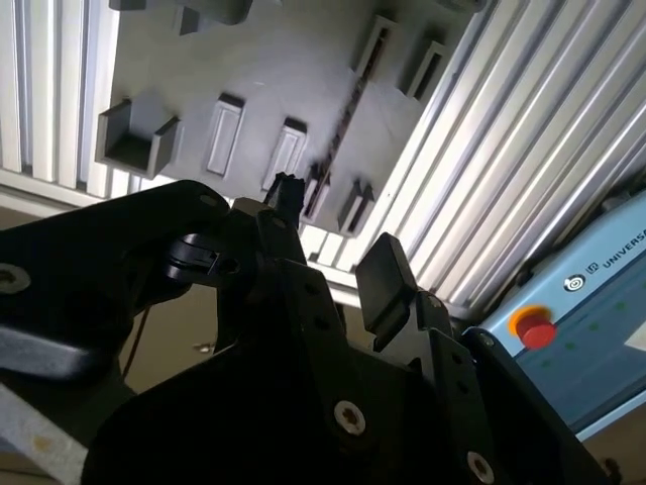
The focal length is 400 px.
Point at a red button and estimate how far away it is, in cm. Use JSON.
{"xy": [537, 332], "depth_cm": 32.8}
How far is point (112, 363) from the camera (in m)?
0.064
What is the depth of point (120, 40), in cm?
25.3
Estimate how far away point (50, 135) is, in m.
0.292
